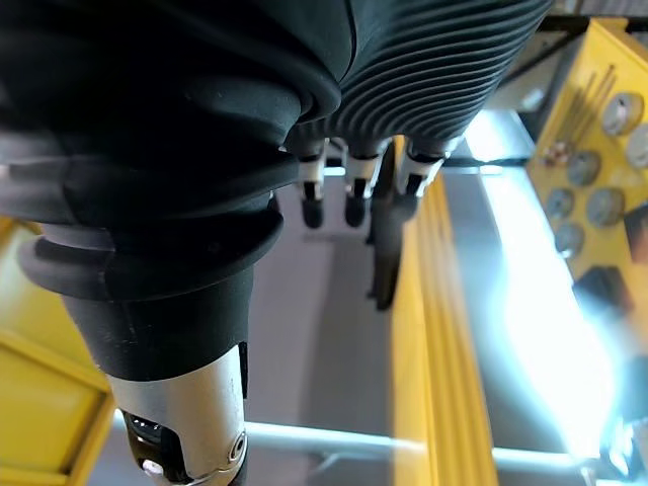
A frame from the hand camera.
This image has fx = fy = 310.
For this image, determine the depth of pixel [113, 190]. About 47 millimetres
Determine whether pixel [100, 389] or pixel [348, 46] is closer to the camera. Pixel [348, 46]
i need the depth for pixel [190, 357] About 66 millimetres
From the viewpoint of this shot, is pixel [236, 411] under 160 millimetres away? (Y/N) Y
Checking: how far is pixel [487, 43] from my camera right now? About 74 millimetres
